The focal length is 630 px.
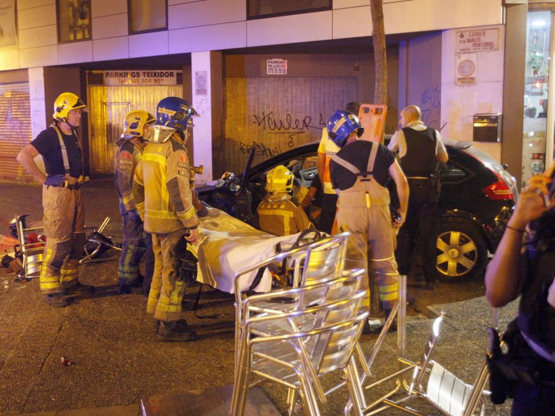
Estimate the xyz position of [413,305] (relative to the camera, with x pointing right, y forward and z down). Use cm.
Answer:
(138, 640, 99)

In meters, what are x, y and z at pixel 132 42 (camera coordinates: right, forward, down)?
(-3.97, 17.28, -4.54)

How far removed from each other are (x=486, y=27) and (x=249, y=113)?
6.76 meters

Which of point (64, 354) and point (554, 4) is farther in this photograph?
point (554, 4)

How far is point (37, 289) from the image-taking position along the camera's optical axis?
24.0 feet

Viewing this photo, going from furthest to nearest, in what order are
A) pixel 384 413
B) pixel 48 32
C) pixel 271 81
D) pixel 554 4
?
pixel 48 32 → pixel 271 81 → pixel 554 4 → pixel 384 413

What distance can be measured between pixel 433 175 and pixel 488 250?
1.30m

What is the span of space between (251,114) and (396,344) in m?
12.0

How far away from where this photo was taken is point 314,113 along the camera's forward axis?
1612 cm

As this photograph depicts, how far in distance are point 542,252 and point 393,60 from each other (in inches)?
518

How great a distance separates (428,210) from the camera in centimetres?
693

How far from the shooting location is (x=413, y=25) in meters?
12.6

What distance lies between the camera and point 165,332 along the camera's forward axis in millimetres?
5457

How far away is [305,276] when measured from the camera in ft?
10.5

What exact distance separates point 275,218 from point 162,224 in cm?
112

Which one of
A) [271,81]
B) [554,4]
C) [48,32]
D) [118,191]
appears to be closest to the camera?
[118,191]

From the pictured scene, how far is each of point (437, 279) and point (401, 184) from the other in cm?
204

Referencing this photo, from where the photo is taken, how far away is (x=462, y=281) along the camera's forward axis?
7210 millimetres

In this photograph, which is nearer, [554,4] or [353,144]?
[353,144]

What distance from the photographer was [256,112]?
651 inches

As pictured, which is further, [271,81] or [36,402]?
[271,81]

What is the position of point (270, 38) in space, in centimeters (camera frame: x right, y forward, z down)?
(-17, 1491, -402)

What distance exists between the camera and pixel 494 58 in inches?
460
